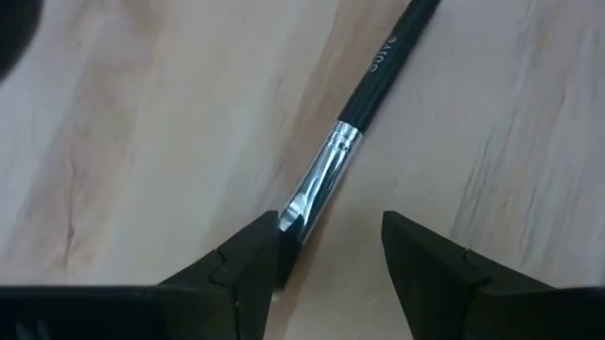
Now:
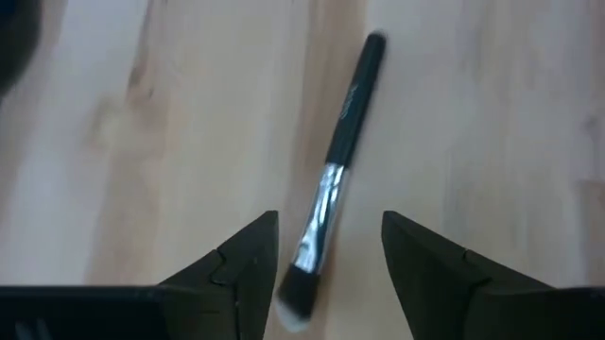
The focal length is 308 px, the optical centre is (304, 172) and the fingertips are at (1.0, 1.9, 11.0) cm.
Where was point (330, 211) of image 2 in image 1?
[332, 174]
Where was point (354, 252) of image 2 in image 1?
[348, 228]
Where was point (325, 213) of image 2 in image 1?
[325, 175]
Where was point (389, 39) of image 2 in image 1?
out of view
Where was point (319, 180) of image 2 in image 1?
[327, 140]
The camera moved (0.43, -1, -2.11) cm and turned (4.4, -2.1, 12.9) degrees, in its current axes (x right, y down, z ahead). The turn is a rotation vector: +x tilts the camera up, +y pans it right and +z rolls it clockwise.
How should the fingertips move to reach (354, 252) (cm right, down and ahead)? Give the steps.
Same point in image 1: (348, 228)
Lens distortion: small
With the camera's turn undone = (348, 228) rotated by (-4.4, 2.1, -12.9) degrees = (375, 240)
Parallax in x = 375 - 354 = 21 px
Pixels from centre = 375 - 304 = 71 px
Depth = (focal length * move right - pixels from centre * move ahead) / parallax = (308 * 0.43 - 71 * (-2.11)) / 21 = (132.44 - (-149.81)) / 21 = 282.25 / 21 = 13.4 cm
Right of the camera = (x - centre x) * depth / focal length = (354 - 304) * 13.4 / 308 = 2.2 cm
Down from the camera = (y - centre y) * depth / focal length = (252 - 172) * 13.4 / 308 = 3.5 cm
Offset = (right, down, depth) - fingertips = (2.2, 3.5, 13.4) - (1.0, 1.9, 11.0) = (1.2, 1.6, 2.4) cm
Would closing now pinch that exact spot? no
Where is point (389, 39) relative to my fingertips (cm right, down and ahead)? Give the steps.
Same point in image 1: out of view, so can't triangulate
Depth by eye ≈ 14.9 cm
Right of the camera = (x - centre x) * depth / focal length = (389 - 304) * 14.9 / 308 = 4.1 cm
Down from the camera = (y - centre y) * depth / focal length = (39 - 172) * 14.9 / 308 = -6.4 cm
Offset = (right, down, depth) - fingertips = (4.1, -6.4, 14.9) - (1.0, 1.9, 11.0) = (3.1, -8.3, 3.9) cm
Would closing now pinch that exact spot? no
